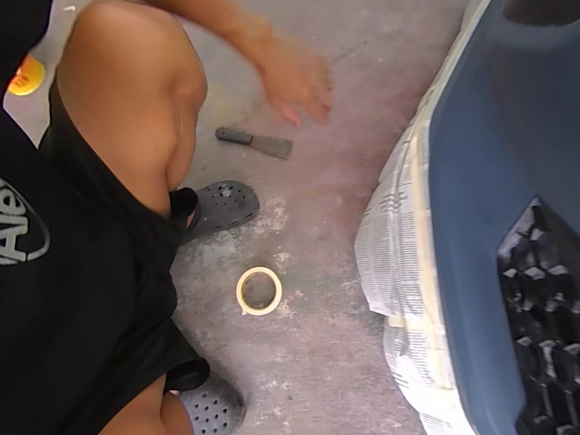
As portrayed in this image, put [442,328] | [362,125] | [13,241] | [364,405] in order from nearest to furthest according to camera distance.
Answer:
[13,241] < [442,328] < [364,405] < [362,125]

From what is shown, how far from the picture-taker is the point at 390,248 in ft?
1.54

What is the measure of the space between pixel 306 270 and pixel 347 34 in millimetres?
654

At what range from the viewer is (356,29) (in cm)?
78.2

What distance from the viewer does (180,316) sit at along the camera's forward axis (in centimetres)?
63.6

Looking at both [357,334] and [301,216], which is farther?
[301,216]

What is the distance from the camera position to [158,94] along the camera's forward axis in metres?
0.28

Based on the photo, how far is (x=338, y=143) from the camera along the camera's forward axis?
2.365 ft

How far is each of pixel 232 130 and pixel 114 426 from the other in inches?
24.77

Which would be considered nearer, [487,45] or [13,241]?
[13,241]

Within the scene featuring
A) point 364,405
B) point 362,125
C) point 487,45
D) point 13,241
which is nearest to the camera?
point 13,241

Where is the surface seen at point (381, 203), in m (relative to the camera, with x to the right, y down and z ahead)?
(0.165, -0.025, 0.510)

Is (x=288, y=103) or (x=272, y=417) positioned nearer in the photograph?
(x=288, y=103)

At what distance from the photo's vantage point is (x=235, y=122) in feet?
2.47

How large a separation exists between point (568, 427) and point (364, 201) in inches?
18.24

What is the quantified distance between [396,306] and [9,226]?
1.576 feet

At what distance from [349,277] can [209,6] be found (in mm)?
532

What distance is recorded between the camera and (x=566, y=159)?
234mm

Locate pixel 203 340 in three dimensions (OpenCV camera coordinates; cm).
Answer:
(-18.9, 26.7, 61.6)

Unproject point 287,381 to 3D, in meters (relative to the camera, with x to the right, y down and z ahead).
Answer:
(-0.006, 0.338, 0.583)

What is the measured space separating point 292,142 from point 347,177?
0.16 m

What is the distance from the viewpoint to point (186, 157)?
41.0 centimetres

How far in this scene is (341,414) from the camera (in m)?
0.56
